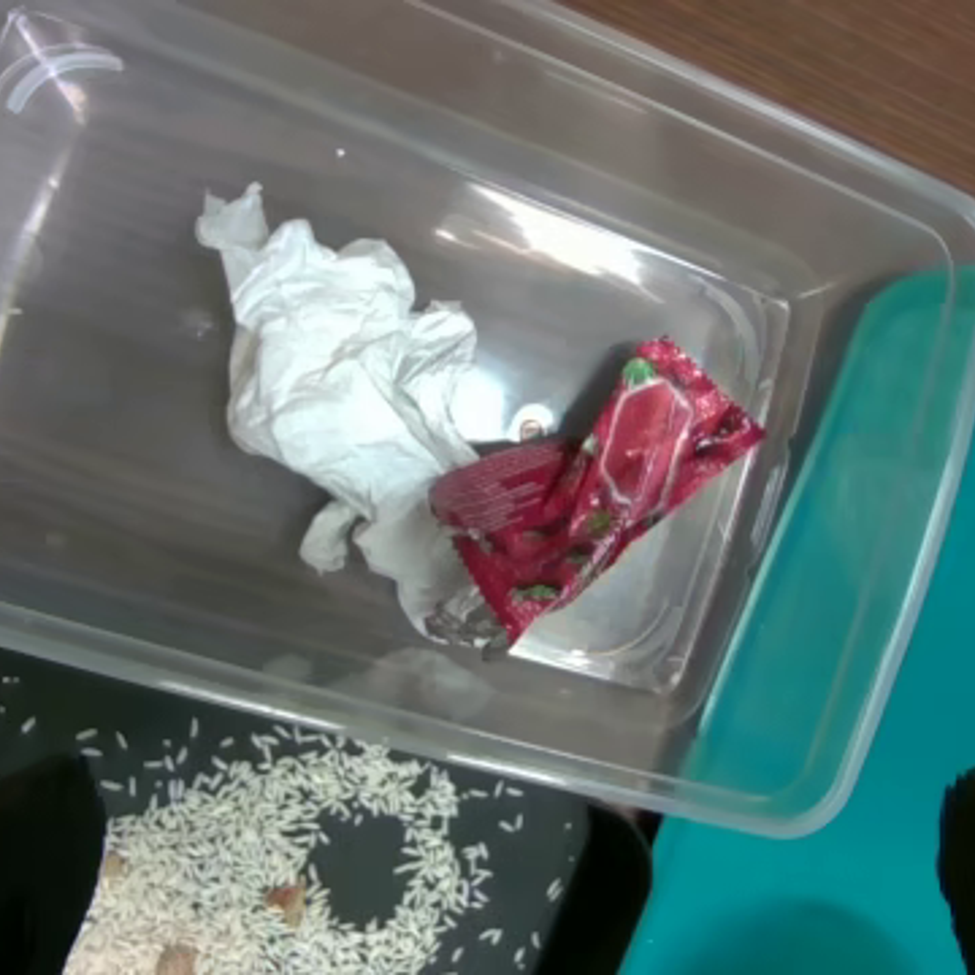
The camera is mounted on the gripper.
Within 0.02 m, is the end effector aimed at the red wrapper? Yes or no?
no
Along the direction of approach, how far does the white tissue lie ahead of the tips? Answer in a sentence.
The forward offset of the white tissue from the gripper's fingertips along the tool axis is 0.180 m.
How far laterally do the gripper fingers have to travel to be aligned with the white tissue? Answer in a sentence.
The lateral offset of the white tissue from the gripper fingertips is 0.054 m to the left.
